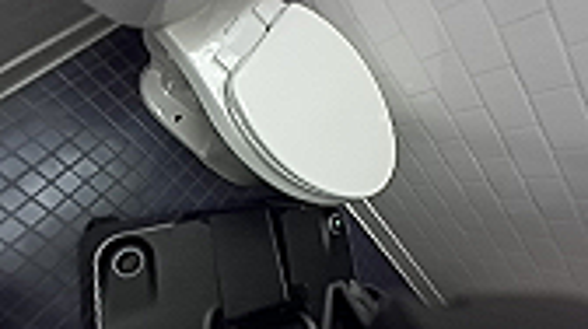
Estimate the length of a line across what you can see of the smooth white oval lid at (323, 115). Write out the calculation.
True size ≈ 41.5 cm
Endpoints: (257, 49), (386, 178)
Size in the image = √((386 - 257)² + (178 - 49)²) = 182 px
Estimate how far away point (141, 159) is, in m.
0.899
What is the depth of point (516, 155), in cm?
73.3
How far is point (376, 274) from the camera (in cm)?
140.9
